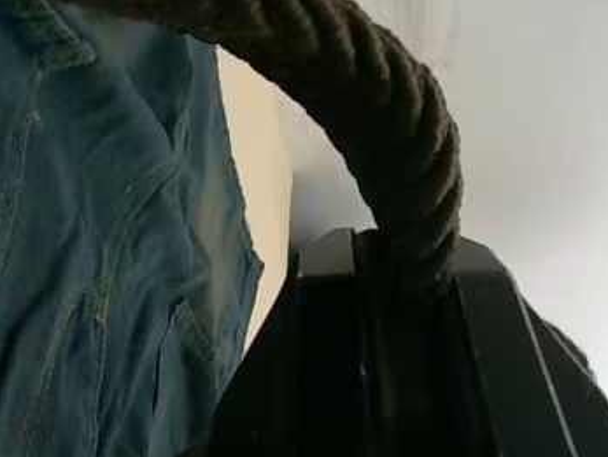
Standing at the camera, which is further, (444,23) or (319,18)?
(444,23)

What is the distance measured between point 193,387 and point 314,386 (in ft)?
1.231

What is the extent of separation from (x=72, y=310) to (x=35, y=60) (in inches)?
3.69

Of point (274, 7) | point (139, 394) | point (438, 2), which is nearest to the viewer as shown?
point (274, 7)

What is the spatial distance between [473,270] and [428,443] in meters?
0.021

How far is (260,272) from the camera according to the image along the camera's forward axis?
605 mm

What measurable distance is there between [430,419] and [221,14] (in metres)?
0.042

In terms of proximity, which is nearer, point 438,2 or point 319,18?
point 319,18

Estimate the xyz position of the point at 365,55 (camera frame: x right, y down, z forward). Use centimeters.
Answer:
(0.6, -1.6, 6.5)

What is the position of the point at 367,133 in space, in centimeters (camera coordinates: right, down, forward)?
(0.6, -0.9, 6.8)

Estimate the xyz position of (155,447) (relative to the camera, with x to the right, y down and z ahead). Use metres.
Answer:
(-0.074, 0.109, 0.351)

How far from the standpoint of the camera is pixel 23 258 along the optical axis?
9.53 inches

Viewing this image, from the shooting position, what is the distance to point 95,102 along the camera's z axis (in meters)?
0.287

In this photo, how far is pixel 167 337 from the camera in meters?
0.383

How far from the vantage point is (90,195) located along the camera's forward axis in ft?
0.973

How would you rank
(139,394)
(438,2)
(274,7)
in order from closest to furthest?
(274,7)
(139,394)
(438,2)

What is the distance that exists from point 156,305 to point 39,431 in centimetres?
11.6

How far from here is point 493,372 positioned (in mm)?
63

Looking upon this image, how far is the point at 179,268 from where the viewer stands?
39.7cm

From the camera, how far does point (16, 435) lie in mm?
231

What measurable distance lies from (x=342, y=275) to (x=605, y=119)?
879 mm

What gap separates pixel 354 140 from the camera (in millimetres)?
69

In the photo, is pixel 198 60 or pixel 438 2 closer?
pixel 198 60
